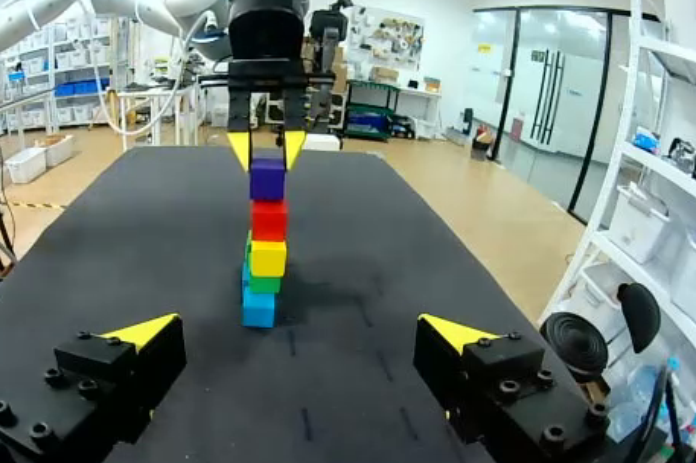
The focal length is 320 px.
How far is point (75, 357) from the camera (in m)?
0.058
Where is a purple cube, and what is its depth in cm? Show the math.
Location: (265, 168)
Endpoints: (267, 157), (267, 200)
Size in the image = 200 - 157 = 43 px
Physical size ≈ 3.7 cm
Distance = focal length · physical size / size in the image = 320 · 3.7 / 43 = 27.5 cm
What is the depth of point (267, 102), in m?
3.874
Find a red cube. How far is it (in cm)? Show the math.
Location: (268, 213)
Endpoints: (269, 201), (269, 239)
Size in the image = 239 - 201 = 38 px
Physical size ≈ 3.4 cm
Distance = focal length · physical size / size in the image = 320 · 3.4 / 38 = 28.6 cm
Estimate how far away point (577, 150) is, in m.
2.595
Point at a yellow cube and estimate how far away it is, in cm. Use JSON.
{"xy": [268, 255], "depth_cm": 28.0}
